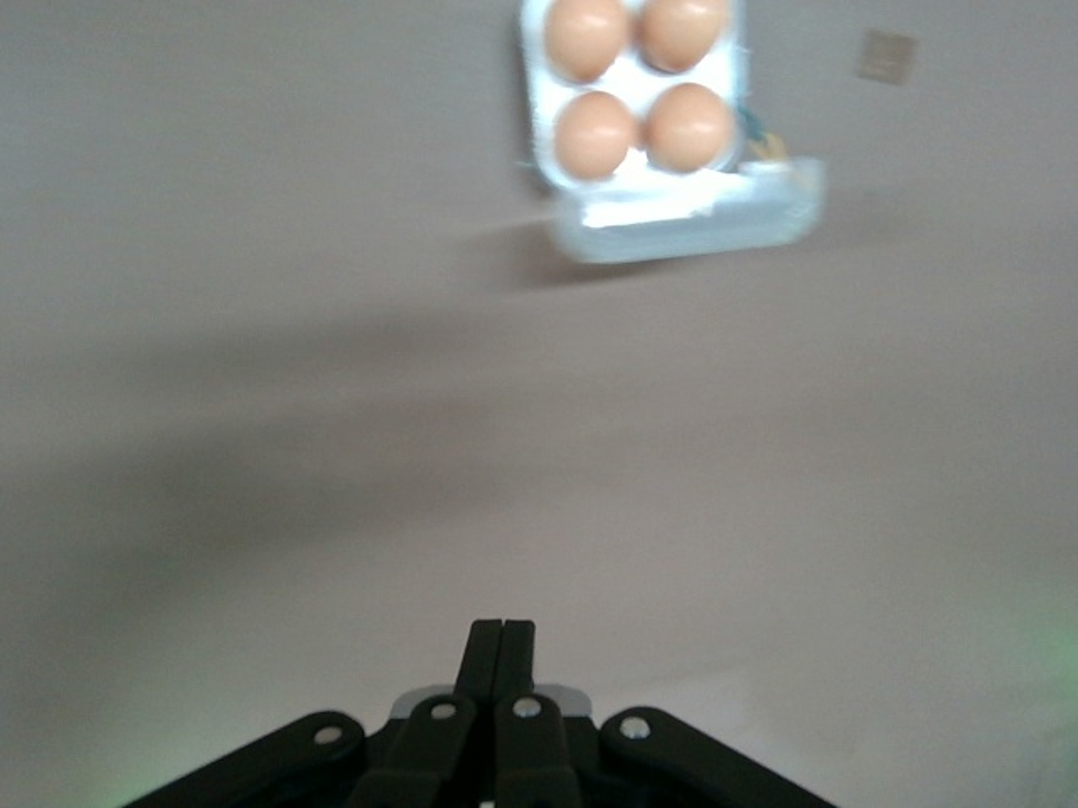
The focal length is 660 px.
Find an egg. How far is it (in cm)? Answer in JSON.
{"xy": [590, 32], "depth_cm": 29.6}
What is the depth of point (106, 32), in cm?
30.7
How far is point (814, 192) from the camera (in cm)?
36.8
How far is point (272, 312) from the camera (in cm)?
35.8
